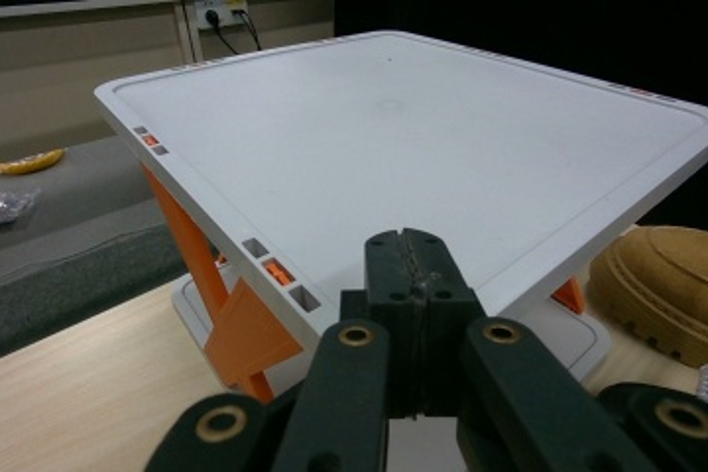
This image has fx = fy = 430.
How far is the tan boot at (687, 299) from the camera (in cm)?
31.1
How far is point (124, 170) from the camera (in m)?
1.784
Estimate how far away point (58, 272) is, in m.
1.285
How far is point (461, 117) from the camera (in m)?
0.212
